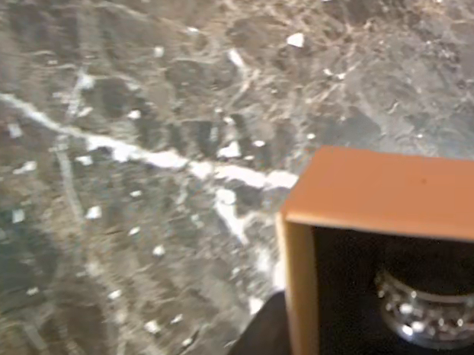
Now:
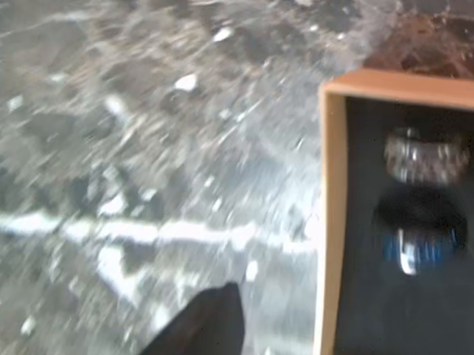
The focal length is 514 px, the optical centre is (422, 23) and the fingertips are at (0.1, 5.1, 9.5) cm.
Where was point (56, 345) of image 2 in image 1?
[180, 270]
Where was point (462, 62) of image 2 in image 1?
out of view
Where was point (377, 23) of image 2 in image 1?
out of view
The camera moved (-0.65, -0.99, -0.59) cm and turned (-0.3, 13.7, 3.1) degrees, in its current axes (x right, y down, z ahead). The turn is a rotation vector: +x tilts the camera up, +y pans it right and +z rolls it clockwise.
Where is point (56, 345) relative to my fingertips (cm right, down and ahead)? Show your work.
Same point in image 1: (180, 270)
Lens distortion: small
Without the rotation = (180, 270) rotated by (0.3, -13.7, -3.1) degrees = (25, 324)
Parallax in x = 25 - 56 = -31 px
Pixels from centre = 25 - 422 = -397 px
Depth = (focal length * move right - pixels from centre * move ahead) / parallax = (514 * (-0.65) - (-397) * (-0.59)) / (-31) = (-334.1 - 234.23) / (-31) = -568.33 / (-31) = 18.3 cm
Right of the camera ~ -13.1 cm
Down from the camera ~ 10.7 cm
Offset = (right, down, depth) - fingertips = (-13.1, 10.7, 18.3) - (0.1, 5.1, 9.5) = (-13.2, 5.6, 8.8) cm
Is that point where the fingertips would close? no
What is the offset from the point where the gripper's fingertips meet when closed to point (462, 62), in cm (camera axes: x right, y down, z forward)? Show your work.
Same point in image 1: out of view, so can't triangulate
Depth by eye ~ 14.0 cm
Right of the camera = (x - centre x) * depth / focal length = (462 - 422) * 14.0 / 514 = 1.1 cm
Down from the camera = (y - centre y) * depth / focal length = (62 - 23) * 14.0 / 514 = 1.1 cm
Offset = (right, down, depth) - fingertips = (1.1, 1.1, 14.0) - (0.1, 5.1, 9.5) = (1.0, -4.0, 4.5) cm
Is that point where the fingertips would close? no
